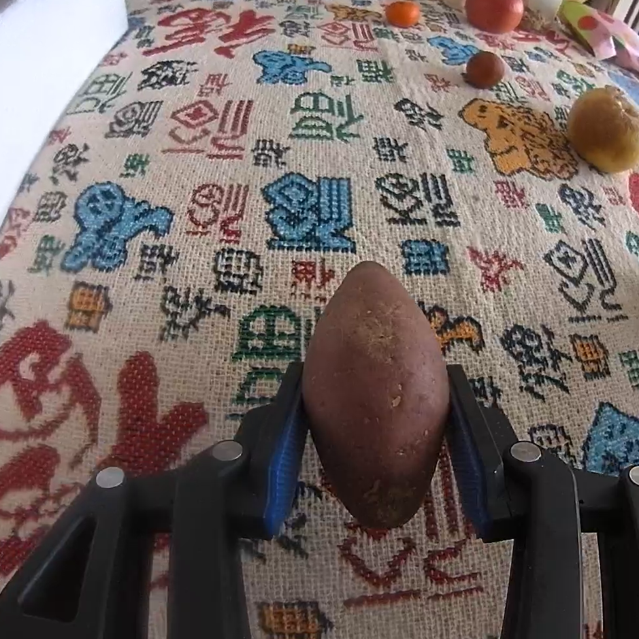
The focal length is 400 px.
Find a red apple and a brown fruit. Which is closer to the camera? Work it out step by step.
Red apple: at (492, 8), depth ≈ 37.3 cm
Brown fruit: at (376, 394), depth ≈ 9.1 cm
Compare the depths: 9.1 < 37.3
Answer: brown fruit
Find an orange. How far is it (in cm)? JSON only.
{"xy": [402, 14], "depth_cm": 34.2}
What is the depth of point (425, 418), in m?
0.091
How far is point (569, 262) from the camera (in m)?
0.205
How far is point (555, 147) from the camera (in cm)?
26.9
